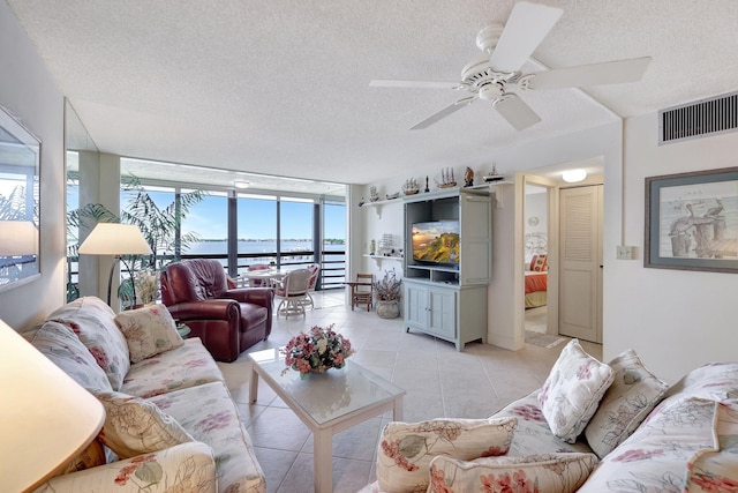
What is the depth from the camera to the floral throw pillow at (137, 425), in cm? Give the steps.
Edges: (98, 437), (193, 438)
Actual span across the line of sight ≈ 30.7 cm
Span in the image = sqrt((193 - 98)^2 + (438 - 437)^2) = 95 px
Focal length ≈ 320 px
Distance = focal length * actual span / span in the image = 320 * 30.7 / 95 = 103.4 cm
